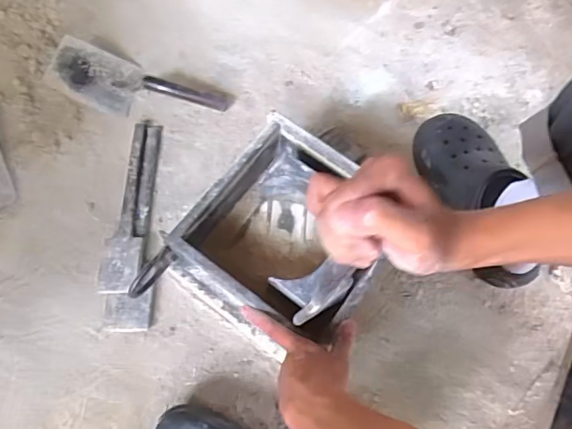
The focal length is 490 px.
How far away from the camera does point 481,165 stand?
27.08 inches

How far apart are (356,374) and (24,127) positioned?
64.5cm

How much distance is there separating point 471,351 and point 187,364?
1.266 ft

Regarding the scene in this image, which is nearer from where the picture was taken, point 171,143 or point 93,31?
point 171,143

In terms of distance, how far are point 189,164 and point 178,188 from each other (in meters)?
0.04

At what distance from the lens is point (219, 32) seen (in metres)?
0.87

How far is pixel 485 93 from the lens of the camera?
33.09 inches

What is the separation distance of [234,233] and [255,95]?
0.26 metres

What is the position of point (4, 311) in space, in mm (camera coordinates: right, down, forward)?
(-398, 137, 693)

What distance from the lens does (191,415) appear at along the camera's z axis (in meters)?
0.58

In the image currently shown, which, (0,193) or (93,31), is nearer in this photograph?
(0,193)

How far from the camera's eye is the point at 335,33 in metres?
0.87

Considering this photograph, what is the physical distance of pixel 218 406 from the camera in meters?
0.64

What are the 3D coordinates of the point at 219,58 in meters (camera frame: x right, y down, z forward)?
(-0.116, -0.271, 0.849)

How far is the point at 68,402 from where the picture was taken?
63.8 centimetres

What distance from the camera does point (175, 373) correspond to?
654 millimetres

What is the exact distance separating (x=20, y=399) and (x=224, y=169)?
0.42 metres

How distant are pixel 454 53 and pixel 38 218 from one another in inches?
29.18

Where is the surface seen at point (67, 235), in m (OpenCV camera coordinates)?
(-0.327, 0.031, 0.733)

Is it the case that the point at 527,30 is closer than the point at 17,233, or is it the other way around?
the point at 17,233

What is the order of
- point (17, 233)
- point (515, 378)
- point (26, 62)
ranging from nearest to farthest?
point (515, 378), point (17, 233), point (26, 62)

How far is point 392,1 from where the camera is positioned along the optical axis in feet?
2.98

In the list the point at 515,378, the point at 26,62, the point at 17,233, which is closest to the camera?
the point at 515,378
